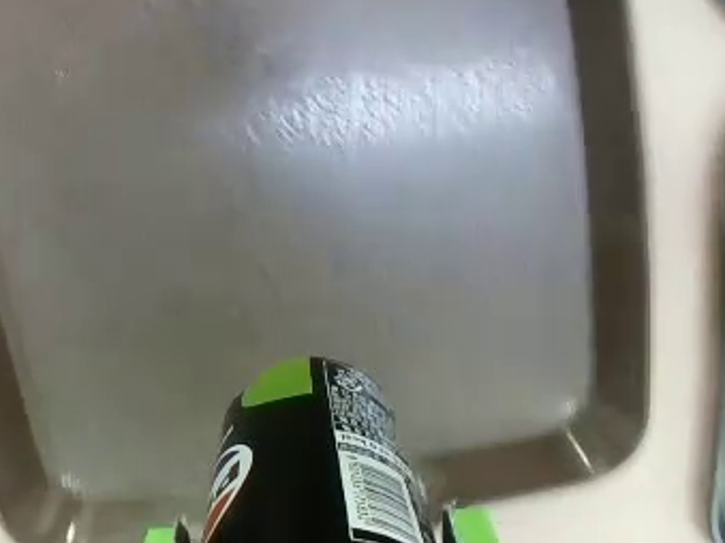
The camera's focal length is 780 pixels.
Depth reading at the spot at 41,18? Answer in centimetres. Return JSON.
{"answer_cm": 27.7}

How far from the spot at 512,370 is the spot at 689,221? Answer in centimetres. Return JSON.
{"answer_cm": 10.7}

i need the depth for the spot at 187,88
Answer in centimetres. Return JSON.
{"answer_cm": 29.2}

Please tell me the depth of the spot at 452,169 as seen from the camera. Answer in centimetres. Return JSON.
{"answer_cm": 31.2}

